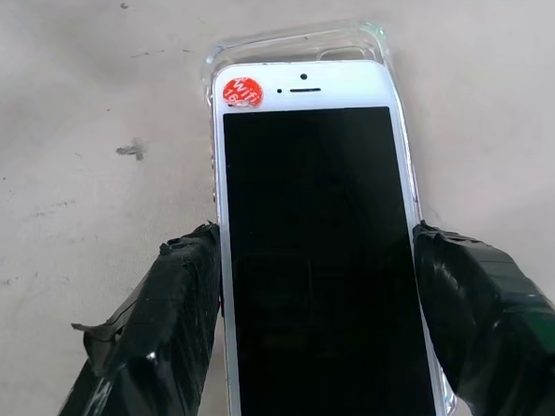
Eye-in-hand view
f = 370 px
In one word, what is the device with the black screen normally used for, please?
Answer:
Communication
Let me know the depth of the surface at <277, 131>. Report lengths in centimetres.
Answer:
11
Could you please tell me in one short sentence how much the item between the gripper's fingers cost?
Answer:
I'm sorry, but its price can't be told from the photo.
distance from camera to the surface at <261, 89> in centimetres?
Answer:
11
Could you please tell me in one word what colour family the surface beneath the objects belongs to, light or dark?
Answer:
Light
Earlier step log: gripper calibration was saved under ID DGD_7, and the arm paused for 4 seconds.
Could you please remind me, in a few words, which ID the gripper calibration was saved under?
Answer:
It was DGD_7.
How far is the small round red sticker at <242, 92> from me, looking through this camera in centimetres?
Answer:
11
